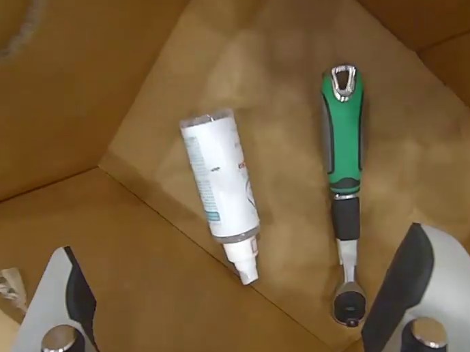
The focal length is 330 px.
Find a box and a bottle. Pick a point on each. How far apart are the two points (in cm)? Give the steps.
Box: pixel (28, 22), depth ≈ 13.3 cm
Bottle: pixel (210, 138), depth ≈ 22.9 cm
Difference in the image plane ≈ 7.2 cm
Depth difference = 22.9 - 13.3 = 9.6 cm
Straight-line distance = √(difference in the image plane² + depth difference²) = √(7.2² + 9.6²) = 12.0 cm
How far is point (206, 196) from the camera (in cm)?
24.6
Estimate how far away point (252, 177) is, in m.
0.271
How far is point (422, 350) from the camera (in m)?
0.069
